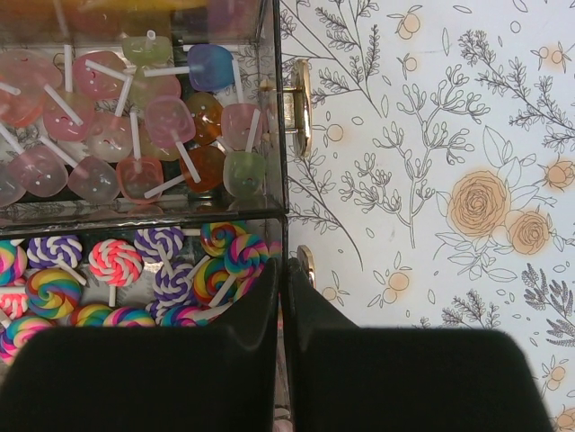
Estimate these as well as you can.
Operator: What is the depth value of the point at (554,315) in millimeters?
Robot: The point at (554,315) sits about 228 millimetres away.
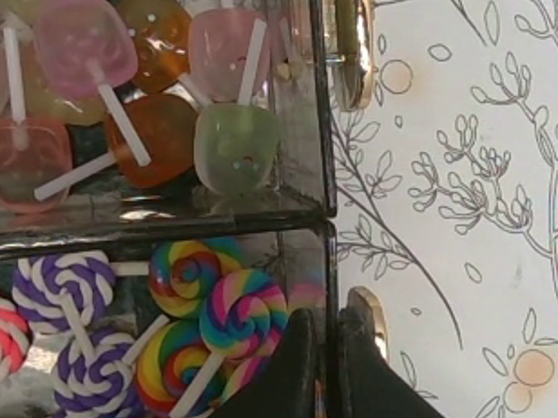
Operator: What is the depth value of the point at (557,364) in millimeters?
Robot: The point at (557,364) sits about 203 millimetres away.
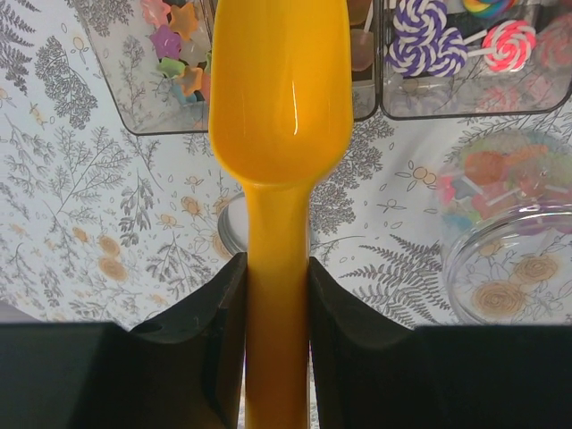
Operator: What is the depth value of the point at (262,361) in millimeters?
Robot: The point at (262,361) sits about 117 millimetres away.
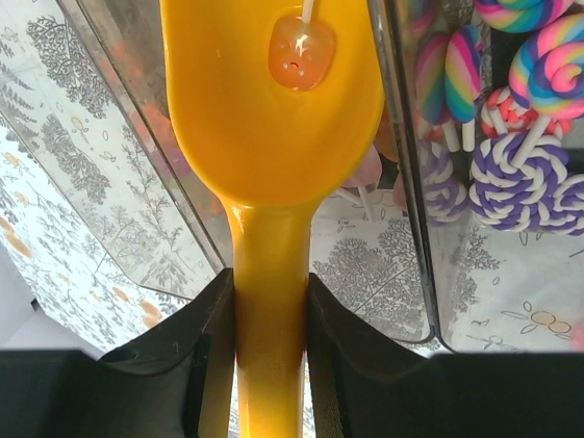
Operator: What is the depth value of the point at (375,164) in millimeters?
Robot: The point at (375,164) sits about 158 millimetres away.
